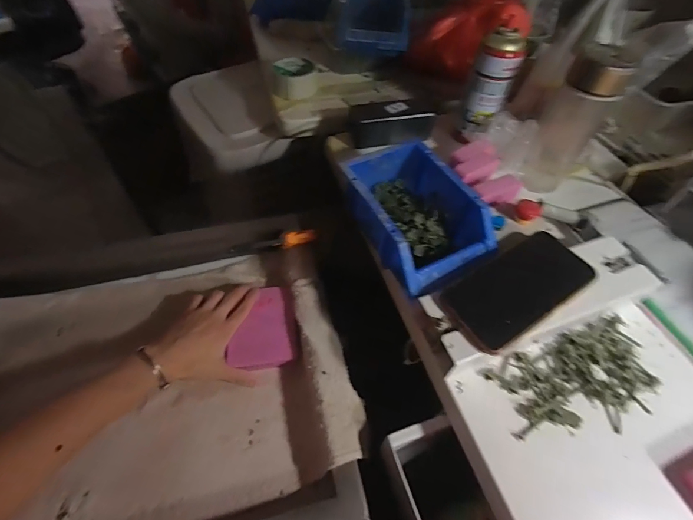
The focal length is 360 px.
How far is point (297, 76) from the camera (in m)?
0.653
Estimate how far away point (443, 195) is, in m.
0.399
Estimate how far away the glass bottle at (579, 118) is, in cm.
49.6
